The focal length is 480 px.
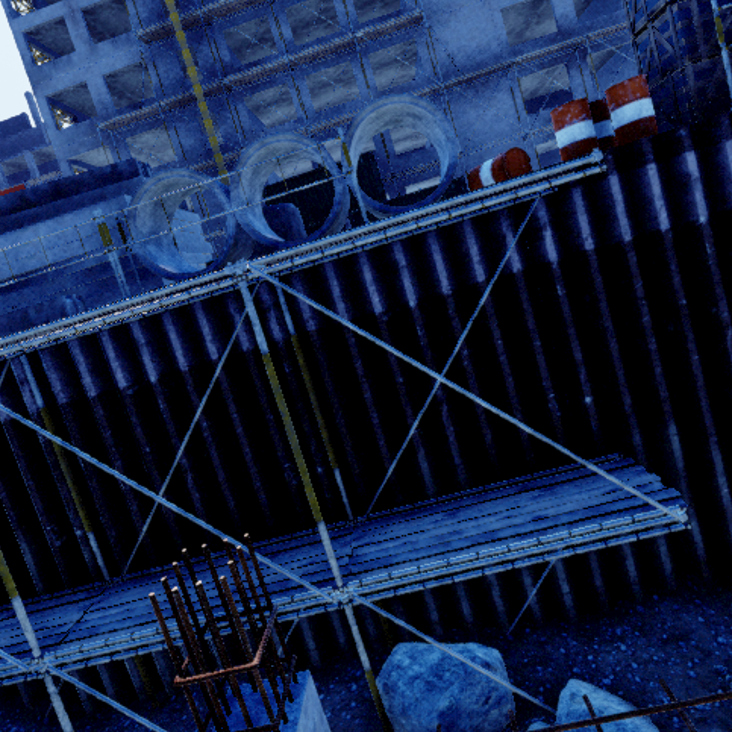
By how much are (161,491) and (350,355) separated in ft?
11.8

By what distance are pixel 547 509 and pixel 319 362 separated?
358 cm

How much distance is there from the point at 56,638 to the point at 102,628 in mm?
642

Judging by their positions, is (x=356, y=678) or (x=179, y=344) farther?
(x=356, y=678)

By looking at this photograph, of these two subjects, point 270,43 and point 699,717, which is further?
point 270,43

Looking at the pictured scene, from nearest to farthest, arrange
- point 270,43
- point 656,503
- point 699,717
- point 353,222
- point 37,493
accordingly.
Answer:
1. point 656,503
2. point 699,717
3. point 37,493
4. point 353,222
5. point 270,43

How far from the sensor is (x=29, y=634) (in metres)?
6.32

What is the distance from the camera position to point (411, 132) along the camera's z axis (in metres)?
34.1

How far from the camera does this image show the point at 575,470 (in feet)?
23.1

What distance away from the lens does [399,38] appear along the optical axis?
2719 cm

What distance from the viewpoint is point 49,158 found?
56491 millimetres

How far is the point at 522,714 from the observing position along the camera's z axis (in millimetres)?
6629

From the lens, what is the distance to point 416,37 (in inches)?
1068

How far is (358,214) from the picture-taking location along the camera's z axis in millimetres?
24431

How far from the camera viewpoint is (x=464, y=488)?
732cm

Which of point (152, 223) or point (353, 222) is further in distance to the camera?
point (353, 222)

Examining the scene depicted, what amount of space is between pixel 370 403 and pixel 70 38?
3864 cm

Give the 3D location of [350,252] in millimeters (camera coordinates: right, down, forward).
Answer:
(-208, -1583, 6565)

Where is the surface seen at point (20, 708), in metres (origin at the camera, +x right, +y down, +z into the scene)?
(-5.80, 5.70, 8.59)

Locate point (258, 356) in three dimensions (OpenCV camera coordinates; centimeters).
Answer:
(-159, -16, 715)

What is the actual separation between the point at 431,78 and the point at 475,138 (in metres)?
4.38

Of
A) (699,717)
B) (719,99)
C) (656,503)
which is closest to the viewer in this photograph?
(656,503)

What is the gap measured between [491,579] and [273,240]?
6112 mm
